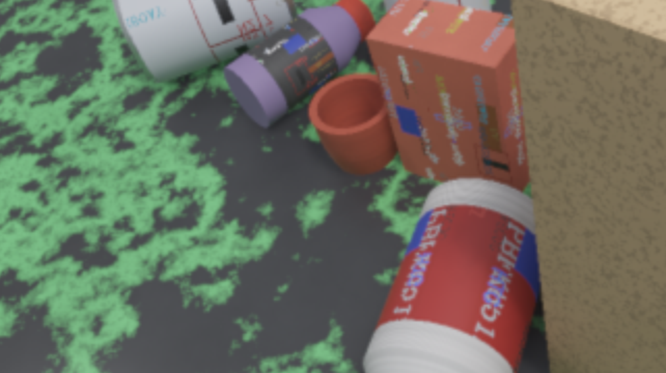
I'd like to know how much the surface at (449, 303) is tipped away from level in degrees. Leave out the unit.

9

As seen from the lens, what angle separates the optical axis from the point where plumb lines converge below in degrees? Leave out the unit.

45

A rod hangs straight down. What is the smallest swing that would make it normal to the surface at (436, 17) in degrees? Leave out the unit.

0

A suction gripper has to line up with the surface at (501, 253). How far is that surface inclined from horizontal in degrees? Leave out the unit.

35

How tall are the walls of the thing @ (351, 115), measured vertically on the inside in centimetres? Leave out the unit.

3.3

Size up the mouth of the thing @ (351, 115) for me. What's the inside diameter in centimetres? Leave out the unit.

4.0

